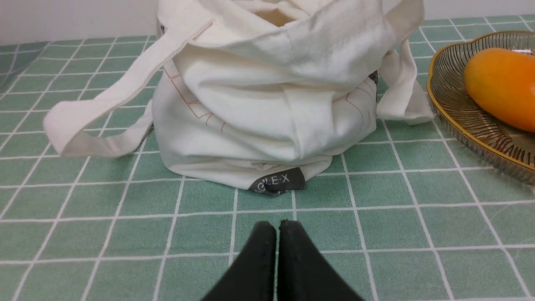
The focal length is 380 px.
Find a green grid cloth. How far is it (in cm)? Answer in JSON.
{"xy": [123, 231], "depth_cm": 28.5}
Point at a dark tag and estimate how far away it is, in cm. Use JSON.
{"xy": [285, 181], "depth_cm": 29.6}
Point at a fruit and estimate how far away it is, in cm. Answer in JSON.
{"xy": [500, 68], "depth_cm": 34.4}
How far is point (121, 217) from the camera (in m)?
0.29
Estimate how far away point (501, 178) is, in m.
0.31
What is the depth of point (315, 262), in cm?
7.8
